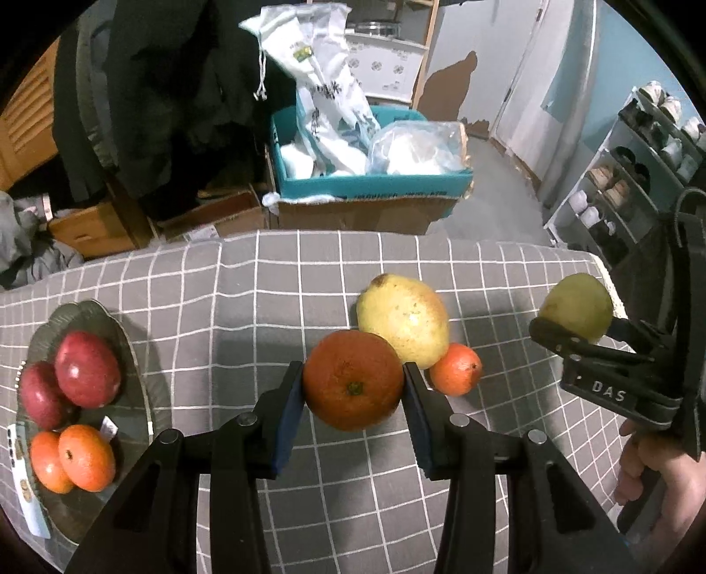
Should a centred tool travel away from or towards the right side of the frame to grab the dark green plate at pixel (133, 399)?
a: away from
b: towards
a
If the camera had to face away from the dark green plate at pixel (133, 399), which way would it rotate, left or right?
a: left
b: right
b
